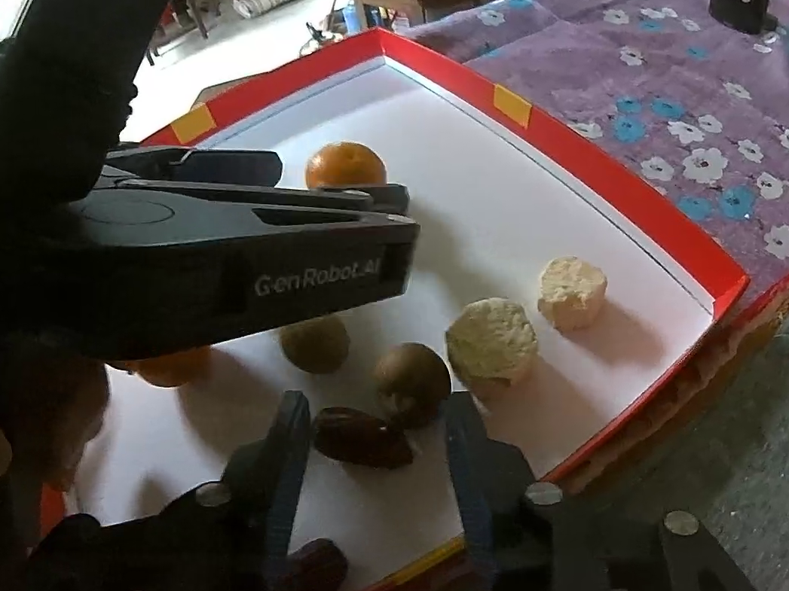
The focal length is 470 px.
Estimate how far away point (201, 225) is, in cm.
7.4
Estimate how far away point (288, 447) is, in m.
0.090
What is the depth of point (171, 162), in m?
0.157
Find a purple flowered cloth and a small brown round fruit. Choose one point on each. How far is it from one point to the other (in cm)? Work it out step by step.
Purple flowered cloth: at (739, 126), depth ≈ 19.8 cm
Small brown round fruit: at (412, 377), depth ≈ 13.1 cm
Gap in the image plane ≈ 24.0 cm
Depth gap = 19.8 - 13.1 = 6.7 cm
Distance = sqrt(gap in the image plane^2 + depth gap^2) = sqrt(24.0^2 + 6.7^2) = 24.9 cm
